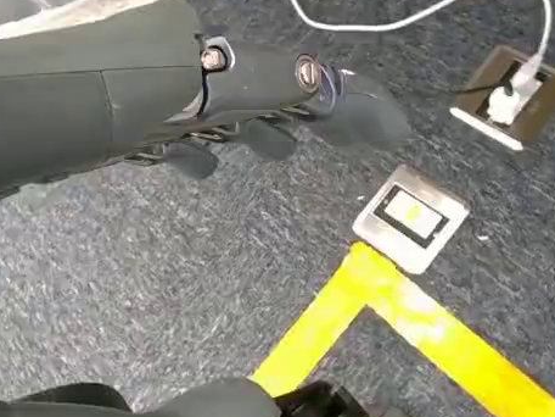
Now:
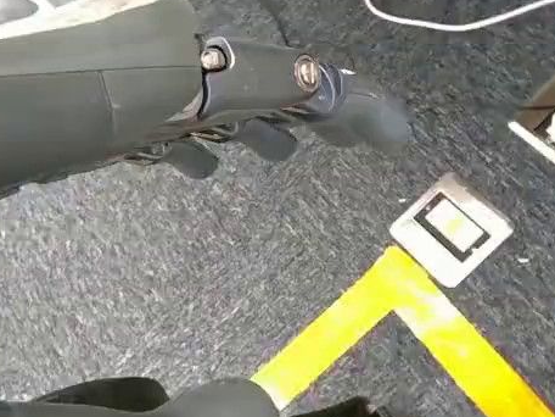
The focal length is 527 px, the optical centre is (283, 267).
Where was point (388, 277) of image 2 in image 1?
[357, 273]
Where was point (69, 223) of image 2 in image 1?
[43, 267]
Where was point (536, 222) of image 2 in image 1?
[489, 200]
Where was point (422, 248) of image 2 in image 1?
[386, 240]
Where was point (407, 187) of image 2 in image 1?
[363, 184]
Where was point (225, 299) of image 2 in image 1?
[204, 318]
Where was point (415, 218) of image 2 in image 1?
[375, 213]
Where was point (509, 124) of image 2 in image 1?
[451, 111]
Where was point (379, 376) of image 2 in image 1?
[361, 371]
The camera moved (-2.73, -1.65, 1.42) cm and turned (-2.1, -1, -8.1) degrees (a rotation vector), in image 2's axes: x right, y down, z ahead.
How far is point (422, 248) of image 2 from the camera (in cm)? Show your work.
Same point in image 1: (386, 240)
Lens distortion: small
Corrected for the turn = (386, 240) rotated by (2.1, 1, 8.1) degrees = (400, 236)
Shift in x = 400 - 422 = -22 px
Pixels from centre = 400 - 283 = 117 px
Depth = (focal length * move right - pixels from centre * move ahead) / shift = (527 * (-2.73) - 117 * 1.42) / (-22) = (-1438.71 - 166.14) / (-22) = -1604.85 / (-22) = 72.9 cm
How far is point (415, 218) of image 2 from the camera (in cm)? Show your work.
Same point in image 1: (375, 213)
Lens distortion: small
Corrected for the turn = (375, 213) rotated by (2.1, 1, 8.1) degrees = (393, 208)
Shift in x = 393 - 415 = -22 px
Pixels from centre = 393 - 283 = 110 px
Depth = (focal length * move right - pixels from centre * move ahead) / shift = (527 * (-2.73) - 110 * 1.42) / (-22) = (-1438.71 - 156.2) / (-22) = -1594.91 / (-22) = 72.5 cm
